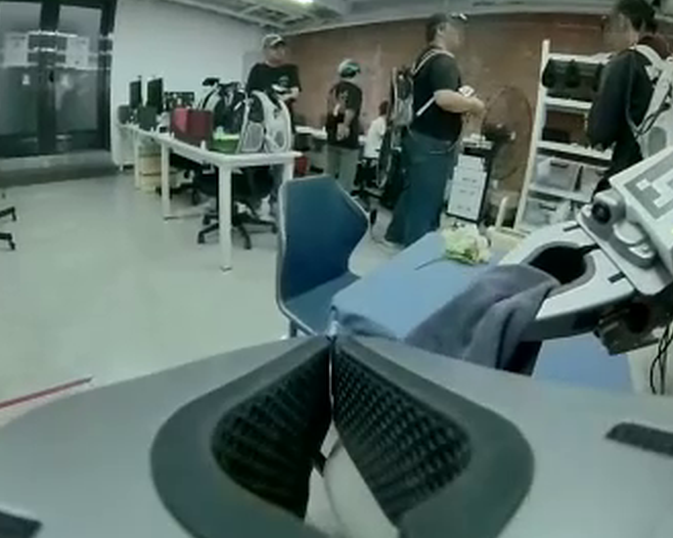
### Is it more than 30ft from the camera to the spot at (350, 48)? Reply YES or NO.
NO

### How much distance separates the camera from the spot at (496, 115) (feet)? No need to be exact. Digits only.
10

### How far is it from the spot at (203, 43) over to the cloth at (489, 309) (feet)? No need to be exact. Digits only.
19

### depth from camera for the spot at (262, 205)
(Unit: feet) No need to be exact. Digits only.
10

